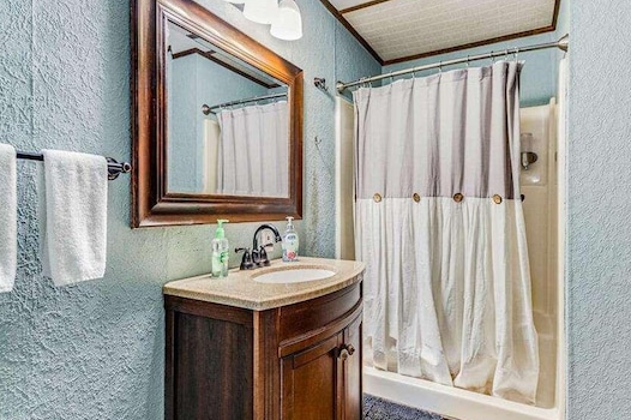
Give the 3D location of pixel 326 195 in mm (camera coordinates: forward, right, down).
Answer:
(2149, 71, -94)

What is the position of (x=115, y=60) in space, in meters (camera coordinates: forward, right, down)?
(1.01, -0.59, -0.44)

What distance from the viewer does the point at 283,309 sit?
1001 millimetres

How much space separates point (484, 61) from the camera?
8.50ft

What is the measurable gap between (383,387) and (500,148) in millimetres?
1501

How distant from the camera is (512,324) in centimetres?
188

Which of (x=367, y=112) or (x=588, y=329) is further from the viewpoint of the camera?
(x=367, y=112)

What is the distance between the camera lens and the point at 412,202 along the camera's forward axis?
6.82ft

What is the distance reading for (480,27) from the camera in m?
2.34

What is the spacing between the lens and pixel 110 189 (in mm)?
1002

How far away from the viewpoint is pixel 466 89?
195cm

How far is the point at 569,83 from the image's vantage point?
56.6 inches

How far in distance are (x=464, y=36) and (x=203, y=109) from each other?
2.09 metres

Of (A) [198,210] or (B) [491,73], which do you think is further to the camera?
(B) [491,73]

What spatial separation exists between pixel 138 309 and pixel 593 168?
1758mm

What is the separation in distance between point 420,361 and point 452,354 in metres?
0.19

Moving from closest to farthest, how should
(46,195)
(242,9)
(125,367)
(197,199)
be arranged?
(46,195) → (125,367) → (197,199) → (242,9)

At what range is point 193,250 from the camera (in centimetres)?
127

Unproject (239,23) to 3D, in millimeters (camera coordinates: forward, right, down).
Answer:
(1469, -327, -801)

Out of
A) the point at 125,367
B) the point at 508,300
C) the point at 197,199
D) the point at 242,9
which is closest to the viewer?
the point at 125,367

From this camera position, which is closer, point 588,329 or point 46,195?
point 46,195

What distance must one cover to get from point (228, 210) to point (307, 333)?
61cm

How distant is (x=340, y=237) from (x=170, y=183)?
1317 mm
